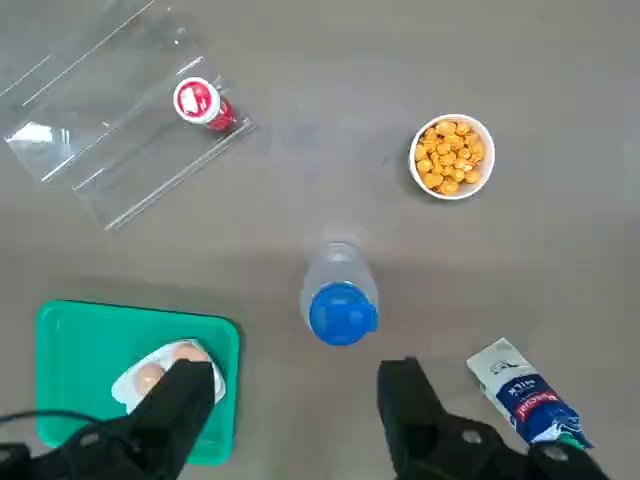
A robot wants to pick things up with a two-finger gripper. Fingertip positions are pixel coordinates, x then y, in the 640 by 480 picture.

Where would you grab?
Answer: [[299, 307], [384, 300]]

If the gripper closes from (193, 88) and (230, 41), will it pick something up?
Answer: No

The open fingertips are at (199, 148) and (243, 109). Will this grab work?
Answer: No

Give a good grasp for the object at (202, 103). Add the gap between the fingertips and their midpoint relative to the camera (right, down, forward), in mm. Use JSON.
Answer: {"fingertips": [[190, 130], [218, 81]], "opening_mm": 75, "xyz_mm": [-159, -185, 515]}

